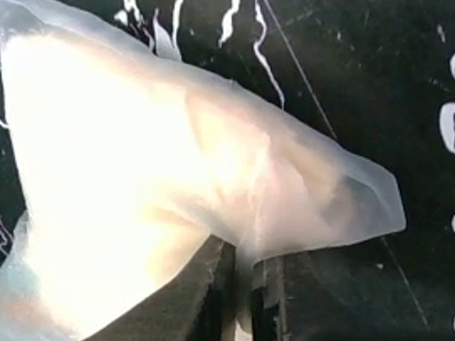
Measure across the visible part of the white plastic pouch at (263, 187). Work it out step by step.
Real size ≈ 9.0 cm
Opposite edges: (15, 162), (400, 201)
Size in pixels = √((400 - 15)² + (201 - 162)²) = 387 px
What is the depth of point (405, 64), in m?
0.130
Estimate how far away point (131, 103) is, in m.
0.136
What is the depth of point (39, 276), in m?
0.170
